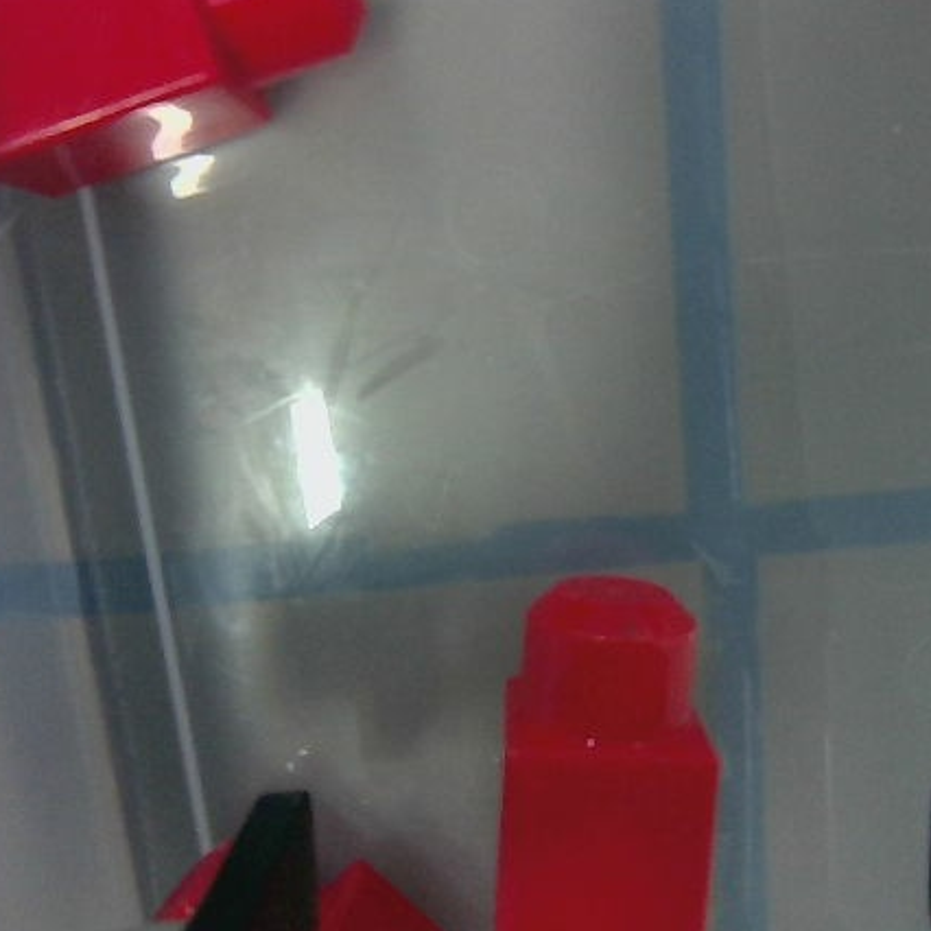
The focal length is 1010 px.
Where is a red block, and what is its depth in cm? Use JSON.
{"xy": [610, 772], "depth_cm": 14.5}
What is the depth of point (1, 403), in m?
0.16
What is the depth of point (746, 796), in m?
0.18
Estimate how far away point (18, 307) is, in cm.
16.4
